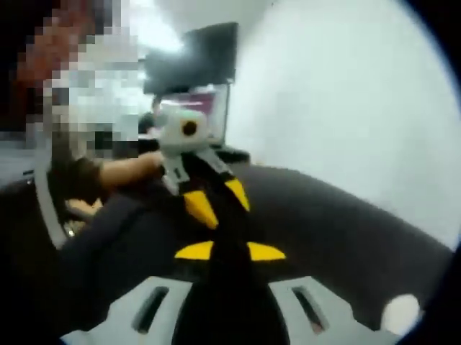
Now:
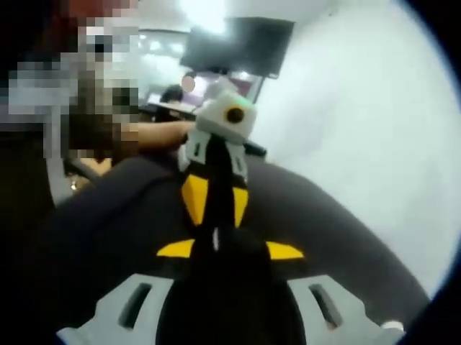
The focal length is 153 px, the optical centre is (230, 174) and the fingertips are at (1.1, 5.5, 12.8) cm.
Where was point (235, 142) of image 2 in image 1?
[204, 150]
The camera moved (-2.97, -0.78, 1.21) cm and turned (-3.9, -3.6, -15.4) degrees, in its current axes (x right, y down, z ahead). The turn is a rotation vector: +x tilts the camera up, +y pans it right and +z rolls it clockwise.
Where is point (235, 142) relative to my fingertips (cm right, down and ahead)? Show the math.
Match in image 1: (204, 150)
Lens distortion: too large to triangulate
Depth ≈ 22.5 cm
Right of the camera = (x − centre x) × depth ÷ focal length = (235 − 230) × 22.5 ÷ 153 = 0.7 cm
Down from the camera = (y − centre y) × depth ÷ focal length = (142 − 174) × 22.5 ÷ 153 = -4.7 cm
Offset = (right, down, depth) − fingertips = (0.7, -4.7, 22.5) − (1.1, 5.5, 12.8) = (-0.4, -10.2, 9.7) cm
If I closed now, would that point be between the fingertips? no
